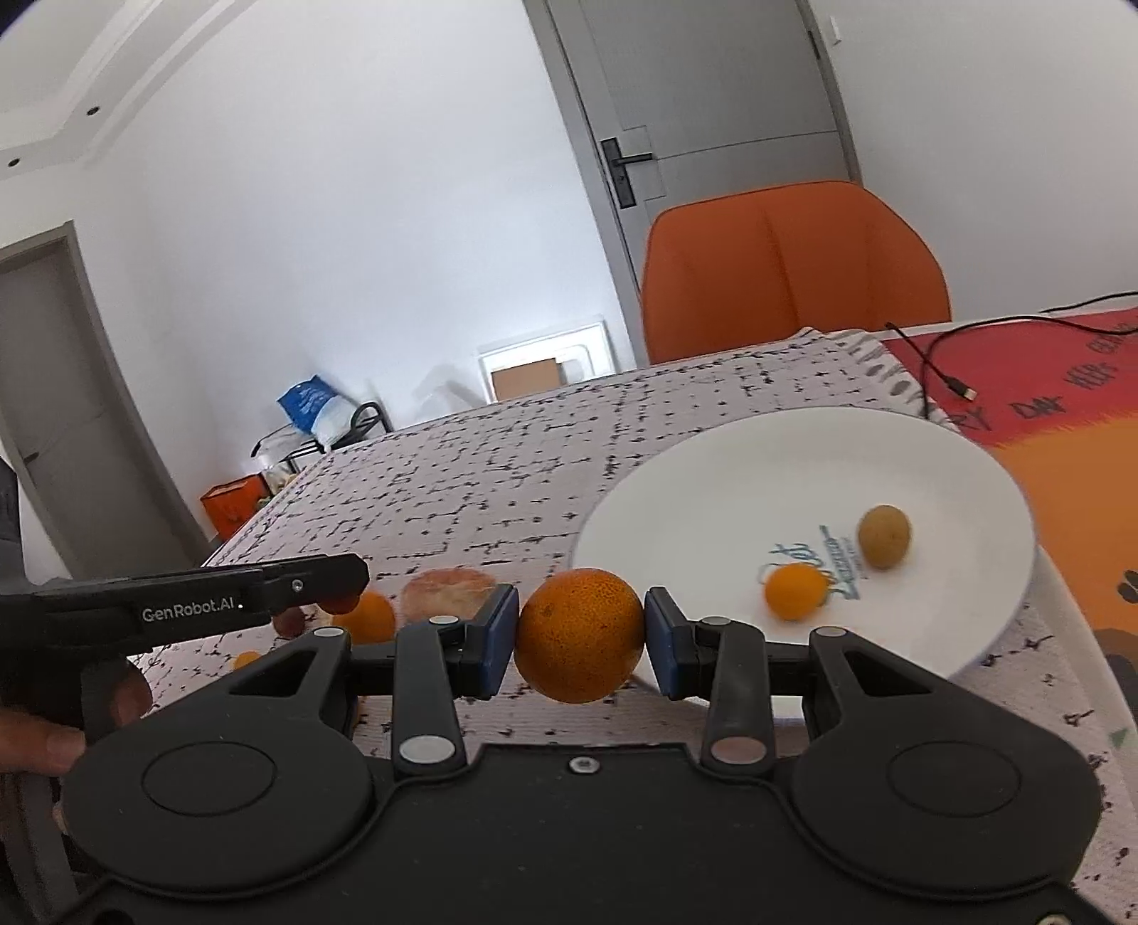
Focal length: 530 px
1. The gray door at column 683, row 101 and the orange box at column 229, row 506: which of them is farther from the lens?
the orange box
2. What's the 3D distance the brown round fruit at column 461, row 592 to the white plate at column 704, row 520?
13.4 cm
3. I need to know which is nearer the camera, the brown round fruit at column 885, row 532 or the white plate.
the brown round fruit
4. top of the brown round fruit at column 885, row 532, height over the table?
2.7 cm
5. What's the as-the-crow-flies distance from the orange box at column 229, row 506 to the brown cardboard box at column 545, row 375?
171.3 cm
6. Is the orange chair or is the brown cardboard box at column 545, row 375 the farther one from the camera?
the brown cardboard box
